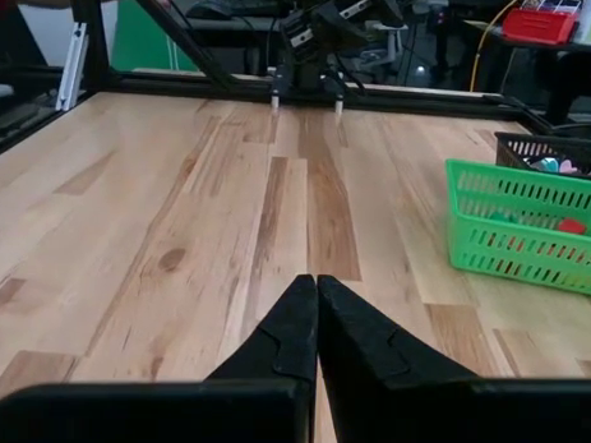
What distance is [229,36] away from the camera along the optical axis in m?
1.088

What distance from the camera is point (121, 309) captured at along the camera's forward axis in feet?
0.921

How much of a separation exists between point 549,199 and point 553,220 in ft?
0.068

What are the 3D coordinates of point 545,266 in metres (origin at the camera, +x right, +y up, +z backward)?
(0.193, -0.035, -0.323)

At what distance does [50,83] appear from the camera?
0.678 metres

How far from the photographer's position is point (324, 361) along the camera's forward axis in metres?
0.091

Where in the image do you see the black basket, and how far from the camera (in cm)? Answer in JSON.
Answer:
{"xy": [580, 153], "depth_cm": 49.9}

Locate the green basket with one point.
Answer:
(548, 229)

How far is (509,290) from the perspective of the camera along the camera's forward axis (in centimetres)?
33.2

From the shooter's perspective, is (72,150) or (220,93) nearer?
(72,150)

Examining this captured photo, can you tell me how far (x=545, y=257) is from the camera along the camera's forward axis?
318mm

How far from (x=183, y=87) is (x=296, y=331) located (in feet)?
2.315

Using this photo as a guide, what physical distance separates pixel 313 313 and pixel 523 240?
0.932 ft

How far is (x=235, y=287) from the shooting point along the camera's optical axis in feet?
1.014

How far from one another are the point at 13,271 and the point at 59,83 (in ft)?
1.632

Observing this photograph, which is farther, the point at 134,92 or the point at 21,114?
the point at 134,92

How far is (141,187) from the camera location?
428mm

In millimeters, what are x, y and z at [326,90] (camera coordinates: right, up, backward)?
(51, 221, -699)

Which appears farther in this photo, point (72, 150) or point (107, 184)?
point (72, 150)
